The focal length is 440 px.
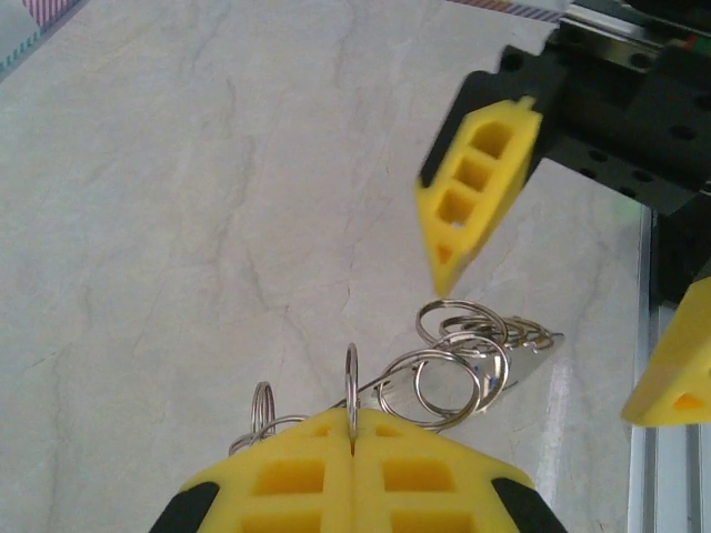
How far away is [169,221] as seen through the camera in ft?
1.338

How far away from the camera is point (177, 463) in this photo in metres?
0.310

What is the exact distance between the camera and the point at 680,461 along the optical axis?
1.021ft

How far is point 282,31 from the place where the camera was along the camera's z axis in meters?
0.544

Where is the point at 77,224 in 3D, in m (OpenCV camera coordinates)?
(-0.255, -0.040, 0.406)

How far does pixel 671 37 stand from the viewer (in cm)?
12.2

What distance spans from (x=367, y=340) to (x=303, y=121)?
25.3 centimetres

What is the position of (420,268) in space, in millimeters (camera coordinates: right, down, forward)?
(63, 0, 385)

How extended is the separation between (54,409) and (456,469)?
0.363 m

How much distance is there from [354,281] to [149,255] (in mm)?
186

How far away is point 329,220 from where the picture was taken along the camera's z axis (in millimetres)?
409

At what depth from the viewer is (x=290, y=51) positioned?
525 millimetres

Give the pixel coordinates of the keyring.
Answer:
[467,355]

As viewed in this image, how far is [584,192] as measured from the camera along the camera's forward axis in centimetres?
42.5

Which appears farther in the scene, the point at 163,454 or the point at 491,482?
the point at 163,454

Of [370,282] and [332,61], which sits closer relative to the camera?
[370,282]

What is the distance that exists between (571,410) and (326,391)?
187mm

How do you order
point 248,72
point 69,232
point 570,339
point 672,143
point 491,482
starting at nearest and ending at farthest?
point 491,482 < point 672,143 < point 570,339 < point 69,232 < point 248,72
